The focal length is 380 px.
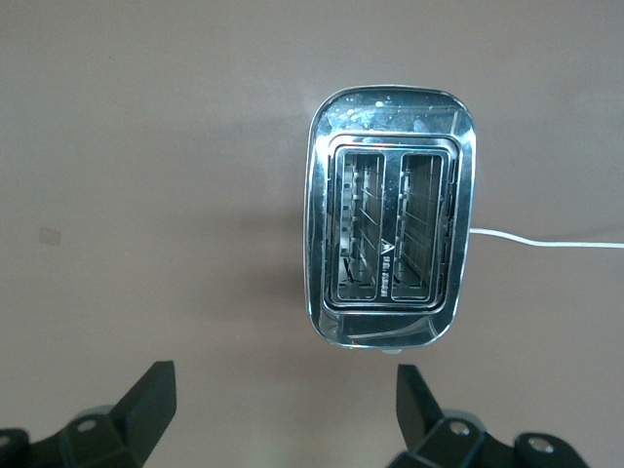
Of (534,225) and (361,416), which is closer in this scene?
(534,225)

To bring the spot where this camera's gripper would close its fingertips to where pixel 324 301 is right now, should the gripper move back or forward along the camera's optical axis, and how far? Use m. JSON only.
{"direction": "forward", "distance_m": 0.199}

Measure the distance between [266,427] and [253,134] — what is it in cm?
45.4

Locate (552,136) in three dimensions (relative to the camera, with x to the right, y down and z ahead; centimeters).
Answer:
(32.7, -13.6, 51.4)

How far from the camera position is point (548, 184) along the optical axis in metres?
0.527

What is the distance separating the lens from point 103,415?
11.4 centimetres

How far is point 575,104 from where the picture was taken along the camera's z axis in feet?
1.657

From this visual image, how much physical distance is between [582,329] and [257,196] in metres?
0.531

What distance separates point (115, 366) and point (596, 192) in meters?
0.753

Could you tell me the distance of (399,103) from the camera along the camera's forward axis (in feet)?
1.070

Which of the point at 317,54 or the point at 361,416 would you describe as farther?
the point at 361,416

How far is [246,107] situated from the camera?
498mm

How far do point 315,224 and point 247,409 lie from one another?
15.30 inches

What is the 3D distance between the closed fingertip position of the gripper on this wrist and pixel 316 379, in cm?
45.2

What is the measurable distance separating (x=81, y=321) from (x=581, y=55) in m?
0.791

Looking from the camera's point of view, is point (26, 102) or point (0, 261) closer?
point (26, 102)

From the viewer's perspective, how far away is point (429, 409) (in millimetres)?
115

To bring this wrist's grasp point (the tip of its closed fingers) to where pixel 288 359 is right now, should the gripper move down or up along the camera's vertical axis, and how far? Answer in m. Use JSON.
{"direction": "down", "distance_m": 0.129}

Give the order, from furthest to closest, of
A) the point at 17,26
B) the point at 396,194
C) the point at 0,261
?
the point at 0,261, the point at 17,26, the point at 396,194

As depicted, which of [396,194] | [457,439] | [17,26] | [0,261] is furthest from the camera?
[0,261]

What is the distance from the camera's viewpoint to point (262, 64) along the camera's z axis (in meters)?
0.487

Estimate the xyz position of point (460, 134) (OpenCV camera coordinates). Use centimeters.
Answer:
(12.9, -9.0, 33.1)

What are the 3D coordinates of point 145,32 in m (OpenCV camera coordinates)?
(-0.215, -0.259, 0.477)

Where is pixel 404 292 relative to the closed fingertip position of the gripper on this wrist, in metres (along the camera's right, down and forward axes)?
(0.099, -0.003, 0.209)

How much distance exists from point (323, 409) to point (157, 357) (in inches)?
10.63

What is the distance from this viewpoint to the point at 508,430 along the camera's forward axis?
2.002 feet

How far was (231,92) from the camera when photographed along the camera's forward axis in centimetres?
49.4
